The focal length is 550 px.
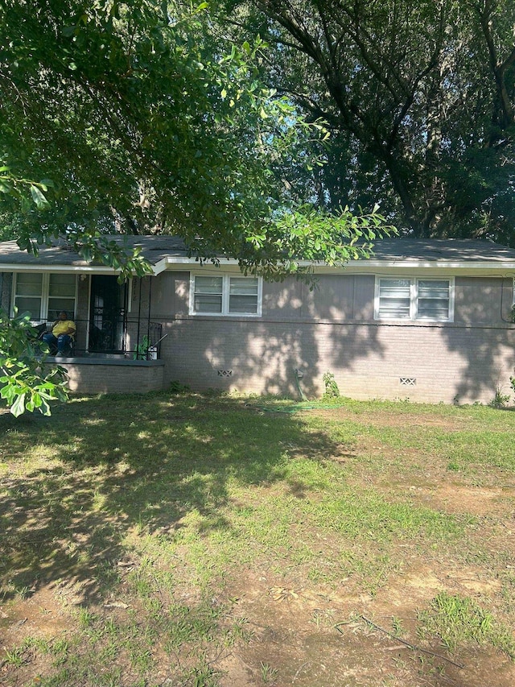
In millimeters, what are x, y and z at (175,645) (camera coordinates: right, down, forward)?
(-443, 1622, 2949)

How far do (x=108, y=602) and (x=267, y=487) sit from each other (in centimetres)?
240

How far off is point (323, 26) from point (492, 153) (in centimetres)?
675

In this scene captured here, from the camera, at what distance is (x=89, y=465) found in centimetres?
633

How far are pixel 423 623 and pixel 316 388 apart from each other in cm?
920

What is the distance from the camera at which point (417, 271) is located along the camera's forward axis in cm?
1198

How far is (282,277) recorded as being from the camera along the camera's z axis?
6.06 m

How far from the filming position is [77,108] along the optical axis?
552cm

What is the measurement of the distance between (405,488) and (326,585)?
229 centimetres

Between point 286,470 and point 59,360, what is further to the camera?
point 59,360

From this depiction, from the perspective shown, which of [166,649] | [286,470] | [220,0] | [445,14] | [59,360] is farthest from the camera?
[445,14]

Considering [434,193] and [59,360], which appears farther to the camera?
[434,193]

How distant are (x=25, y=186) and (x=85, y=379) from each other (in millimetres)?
9367

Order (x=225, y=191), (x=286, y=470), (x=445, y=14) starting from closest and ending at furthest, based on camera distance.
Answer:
(x=225, y=191)
(x=286, y=470)
(x=445, y=14)

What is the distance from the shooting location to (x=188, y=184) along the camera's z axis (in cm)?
487

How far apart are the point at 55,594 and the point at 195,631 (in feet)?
3.37

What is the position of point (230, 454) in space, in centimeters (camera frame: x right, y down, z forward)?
(-34, 138, 683)

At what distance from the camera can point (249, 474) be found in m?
5.96

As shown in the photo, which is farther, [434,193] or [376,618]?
[434,193]

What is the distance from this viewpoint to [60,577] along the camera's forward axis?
3.71 metres

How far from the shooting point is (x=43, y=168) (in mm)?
4535

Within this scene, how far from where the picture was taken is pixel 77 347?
43.4 ft

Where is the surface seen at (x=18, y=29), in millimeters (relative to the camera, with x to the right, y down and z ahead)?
(-1902, -2493, 4359)
